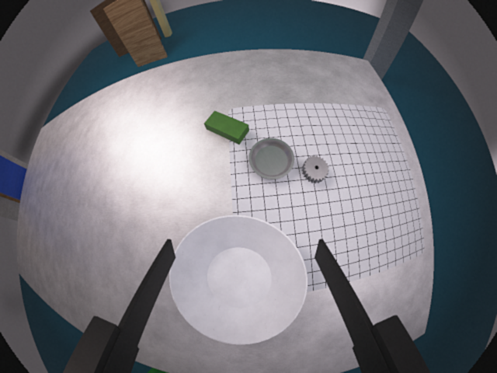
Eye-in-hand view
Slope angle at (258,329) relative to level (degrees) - 45 deg
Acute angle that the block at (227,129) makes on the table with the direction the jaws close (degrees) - 31 deg
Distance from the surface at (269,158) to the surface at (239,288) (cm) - 24.6 centimetres
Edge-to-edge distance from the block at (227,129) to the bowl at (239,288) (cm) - 15.2 centimetres
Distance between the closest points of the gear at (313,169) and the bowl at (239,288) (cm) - 11.6 centimetres
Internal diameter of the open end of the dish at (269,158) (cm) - 7.7 centimetres
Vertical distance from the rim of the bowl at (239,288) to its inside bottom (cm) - 4.7 centimetres
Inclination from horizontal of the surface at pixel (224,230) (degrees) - 44 deg
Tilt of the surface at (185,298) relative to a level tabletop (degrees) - 45 deg
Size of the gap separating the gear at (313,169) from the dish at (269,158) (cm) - 1.8 centimetres
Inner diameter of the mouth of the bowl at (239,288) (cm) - 20.8 centimetres
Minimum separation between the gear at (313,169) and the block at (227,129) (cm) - 13.1 centimetres
